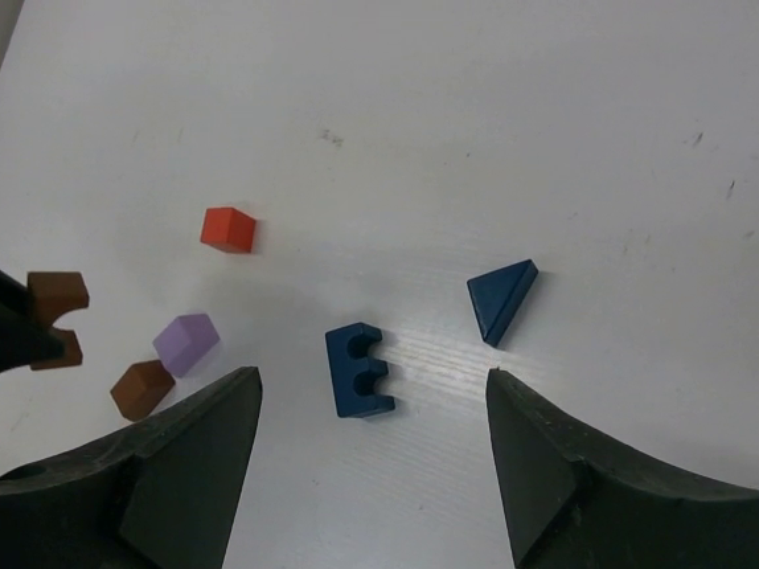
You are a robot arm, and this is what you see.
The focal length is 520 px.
Q: If the arm carries something sideways from the pale purple block at (189, 336) to the blue triangle, which direction does it move across the picture, left or right?
A: right
Q: Hauling the blue triangle over to the brown-orange block at (228, 228), which side of the blue triangle is the leading side, right or left?
A: left
Q: Which side of the image, left or right, is nearer to the brown-orange block at (228, 228)?
A: left
Q: When the blue notched block at (355, 371) is pulled away from the pale purple block at (189, 336), which side of the blue notched block at (355, 371) goes last, left or right?
A: left
